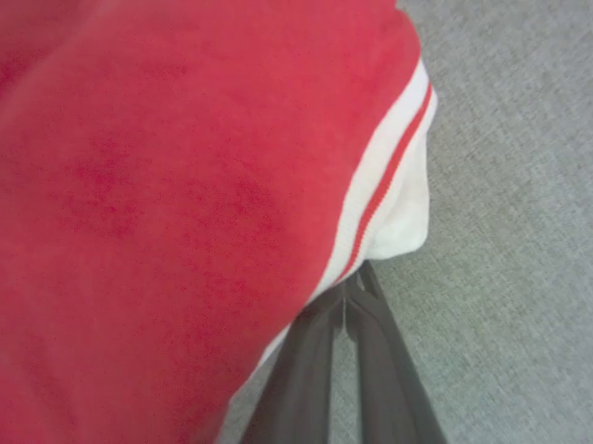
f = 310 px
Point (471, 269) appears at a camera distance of 9.0 centimetres.
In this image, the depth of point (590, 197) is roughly 8.7 centimetres.
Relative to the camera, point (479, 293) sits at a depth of 9.1 centimetres.
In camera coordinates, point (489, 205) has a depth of 8.7 centimetres.
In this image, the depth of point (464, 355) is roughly 9.5 centimetres.
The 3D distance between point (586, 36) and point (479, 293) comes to 8.7 centimetres.
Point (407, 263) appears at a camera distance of 8.9 centimetres.
